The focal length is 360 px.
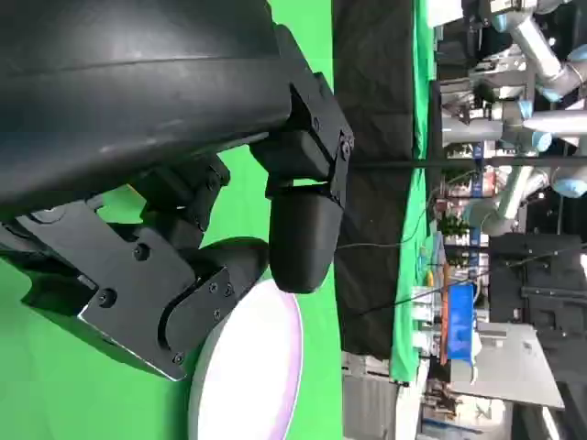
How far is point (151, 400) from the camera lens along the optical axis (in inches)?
10.10

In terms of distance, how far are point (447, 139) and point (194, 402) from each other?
5.935 ft

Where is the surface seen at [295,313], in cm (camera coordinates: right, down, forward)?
(-0.3, 10.9, 42.5)

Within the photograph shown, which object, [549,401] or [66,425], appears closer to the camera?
[66,425]

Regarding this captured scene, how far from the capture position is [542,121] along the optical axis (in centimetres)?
150.4

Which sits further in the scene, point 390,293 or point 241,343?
point 390,293

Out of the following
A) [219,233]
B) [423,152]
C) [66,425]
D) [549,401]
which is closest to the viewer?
[66,425]

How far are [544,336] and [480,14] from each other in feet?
5.867

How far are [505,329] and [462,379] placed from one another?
476 millimetres

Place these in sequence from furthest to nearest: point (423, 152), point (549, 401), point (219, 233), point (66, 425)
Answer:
point (549, 401) > point (423, 152) > point (219, 233) > point (66, 425)

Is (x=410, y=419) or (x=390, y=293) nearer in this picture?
(x=390, y=293)

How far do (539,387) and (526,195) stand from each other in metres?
0.830

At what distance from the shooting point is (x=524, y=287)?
2222 mm

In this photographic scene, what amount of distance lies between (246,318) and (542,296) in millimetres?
2398

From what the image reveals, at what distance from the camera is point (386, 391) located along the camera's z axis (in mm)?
1180

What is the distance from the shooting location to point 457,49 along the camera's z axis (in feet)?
8.944

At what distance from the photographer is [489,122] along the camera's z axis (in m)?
1.603

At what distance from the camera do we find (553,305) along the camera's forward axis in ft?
6.926

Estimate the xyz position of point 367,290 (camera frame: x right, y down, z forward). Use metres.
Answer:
(0.209, 0.210, 1.101)

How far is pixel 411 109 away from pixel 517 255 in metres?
1.887

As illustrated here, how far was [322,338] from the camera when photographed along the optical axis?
0.597 meters

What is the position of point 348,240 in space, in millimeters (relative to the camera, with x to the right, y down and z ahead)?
(152, 58, 1090)

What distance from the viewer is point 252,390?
0.372 m
